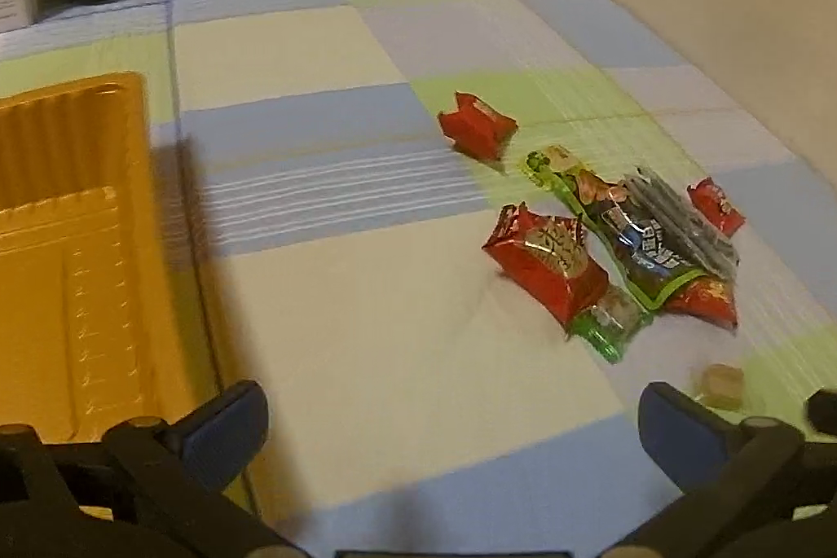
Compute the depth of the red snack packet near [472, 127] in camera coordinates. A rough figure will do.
Around 0.38m
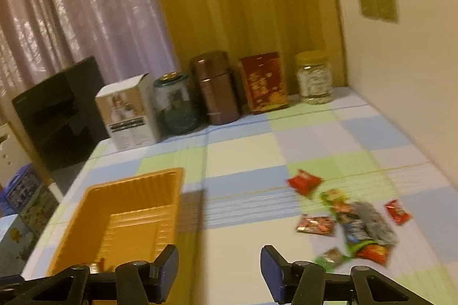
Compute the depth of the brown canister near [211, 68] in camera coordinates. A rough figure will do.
Around 0.67m
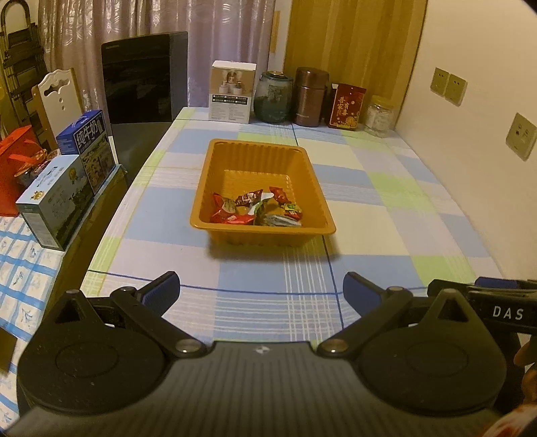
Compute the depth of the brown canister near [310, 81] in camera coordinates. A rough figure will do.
Around 0.72m
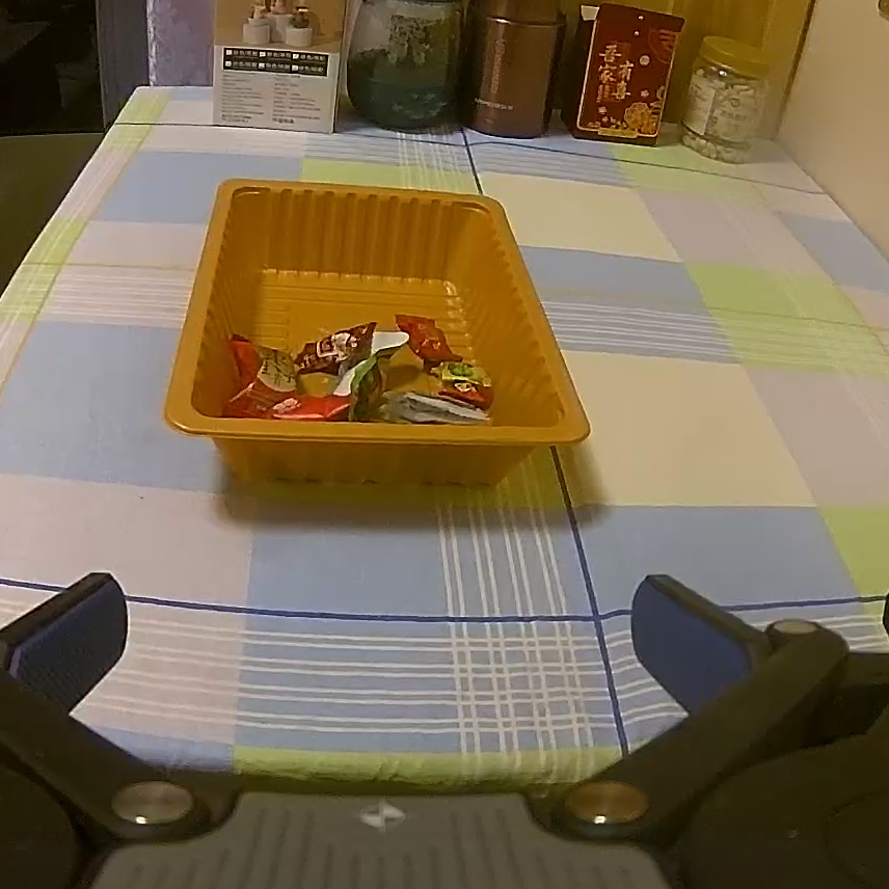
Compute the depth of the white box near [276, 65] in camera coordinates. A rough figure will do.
Around 0.76m
